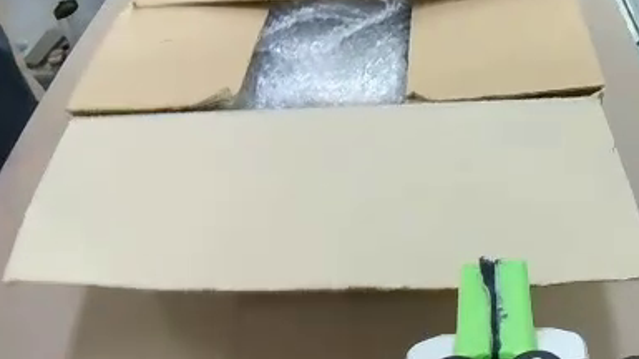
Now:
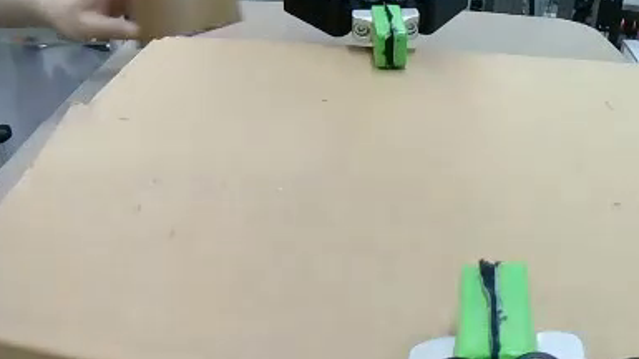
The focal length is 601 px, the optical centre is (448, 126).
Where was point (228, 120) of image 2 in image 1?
out of view
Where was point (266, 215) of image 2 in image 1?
[226, 34]
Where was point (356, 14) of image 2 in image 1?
out of view
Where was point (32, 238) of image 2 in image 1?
[115, 62]
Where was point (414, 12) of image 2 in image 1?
out of view
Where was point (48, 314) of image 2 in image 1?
[126, 91]
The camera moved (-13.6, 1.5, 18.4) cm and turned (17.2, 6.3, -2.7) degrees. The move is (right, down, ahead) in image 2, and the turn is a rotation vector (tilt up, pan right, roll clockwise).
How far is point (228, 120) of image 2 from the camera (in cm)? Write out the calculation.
In image 1: out of view, so can't triangulate
Depth by eye ≈ 25.6 cm
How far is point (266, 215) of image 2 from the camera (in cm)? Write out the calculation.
In image 1: (226, 34)
Lens distortion: too large to triangulate
Depth by eye ≈ 19.9 cm
